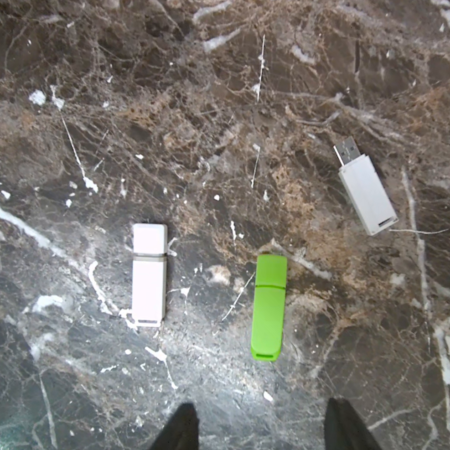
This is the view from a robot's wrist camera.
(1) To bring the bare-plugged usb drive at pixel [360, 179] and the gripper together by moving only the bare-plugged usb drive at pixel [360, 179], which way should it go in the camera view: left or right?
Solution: left
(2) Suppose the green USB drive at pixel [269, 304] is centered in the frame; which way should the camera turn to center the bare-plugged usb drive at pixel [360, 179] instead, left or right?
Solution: right
